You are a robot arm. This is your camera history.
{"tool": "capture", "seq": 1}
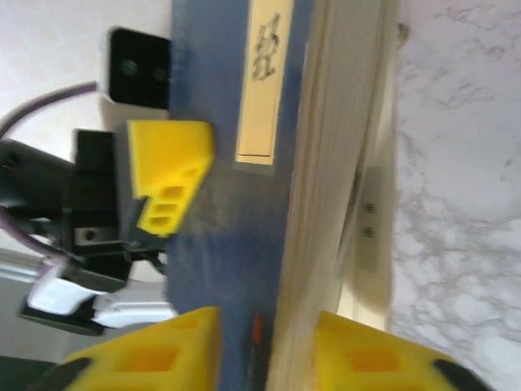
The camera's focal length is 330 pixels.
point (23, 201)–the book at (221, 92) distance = 18.0 cm
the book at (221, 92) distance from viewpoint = 12.1 cm
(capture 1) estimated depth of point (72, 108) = 57.4 cm
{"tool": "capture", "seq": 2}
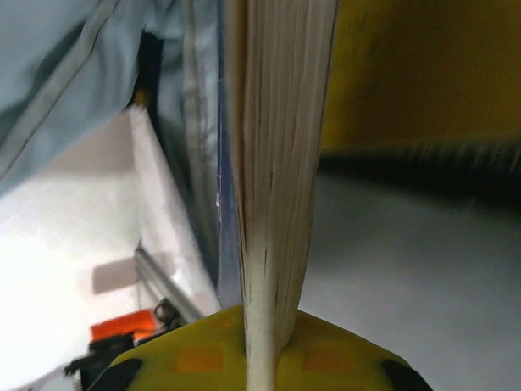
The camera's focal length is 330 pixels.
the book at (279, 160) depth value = 5.7 cm
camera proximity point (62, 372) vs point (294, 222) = point (294, 222)
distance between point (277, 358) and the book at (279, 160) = 4.3 cm
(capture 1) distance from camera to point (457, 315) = 29.6 cm
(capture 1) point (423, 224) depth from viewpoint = 36.3 cm
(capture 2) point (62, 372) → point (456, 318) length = 43.2 cm
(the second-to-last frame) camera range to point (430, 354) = 6.6 cm
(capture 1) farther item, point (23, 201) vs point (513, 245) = point (513, 245)
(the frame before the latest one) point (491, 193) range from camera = 30.6 cm
